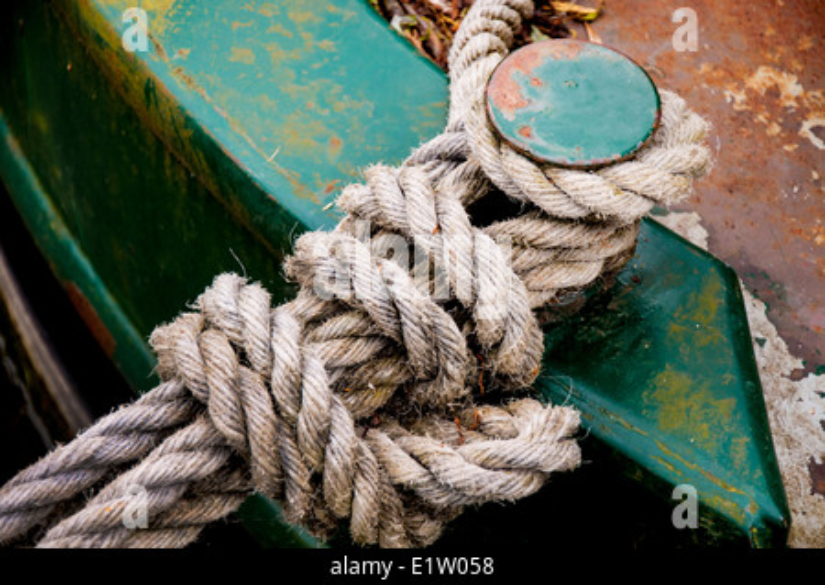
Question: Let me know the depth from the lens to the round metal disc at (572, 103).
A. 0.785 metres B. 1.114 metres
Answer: A.

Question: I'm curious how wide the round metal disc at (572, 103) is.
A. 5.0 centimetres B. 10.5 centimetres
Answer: B.

